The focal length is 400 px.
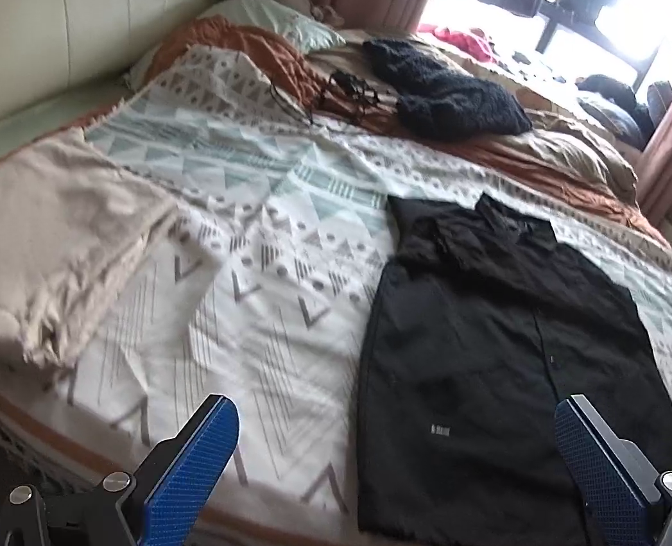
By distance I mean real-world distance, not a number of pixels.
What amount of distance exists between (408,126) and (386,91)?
20.0 centimetres

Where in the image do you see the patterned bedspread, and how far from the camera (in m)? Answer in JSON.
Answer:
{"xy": [275, 249], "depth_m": 0.483}

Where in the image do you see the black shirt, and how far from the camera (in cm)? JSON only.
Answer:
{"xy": [493, 352], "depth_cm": 43.5}

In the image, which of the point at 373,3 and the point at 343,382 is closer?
the point at 343,382

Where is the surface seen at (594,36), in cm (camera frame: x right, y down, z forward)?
(166.3, -163.9, 186.8)

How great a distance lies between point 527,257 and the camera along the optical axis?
2.078 feet

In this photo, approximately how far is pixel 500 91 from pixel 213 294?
1.13 meters

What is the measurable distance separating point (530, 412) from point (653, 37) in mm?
2953

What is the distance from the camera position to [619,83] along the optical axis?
5.168 feet

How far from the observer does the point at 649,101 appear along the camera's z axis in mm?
1424

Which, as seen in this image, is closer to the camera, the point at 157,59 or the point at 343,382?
the point at 343,382

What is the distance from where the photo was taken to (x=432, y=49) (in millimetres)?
1413

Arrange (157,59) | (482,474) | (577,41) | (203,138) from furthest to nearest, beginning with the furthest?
(577,41) > (157,59) > (203,138) > (482,474)

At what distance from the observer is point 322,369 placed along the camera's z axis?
37.0 cm

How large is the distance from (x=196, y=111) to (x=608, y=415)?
3.010 ft

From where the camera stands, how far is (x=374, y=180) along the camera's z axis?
2.376 feet

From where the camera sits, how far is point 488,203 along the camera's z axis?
2.376 ft

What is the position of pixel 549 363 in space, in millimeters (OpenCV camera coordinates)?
(271, 117, 441)

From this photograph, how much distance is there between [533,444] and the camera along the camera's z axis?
0.33m
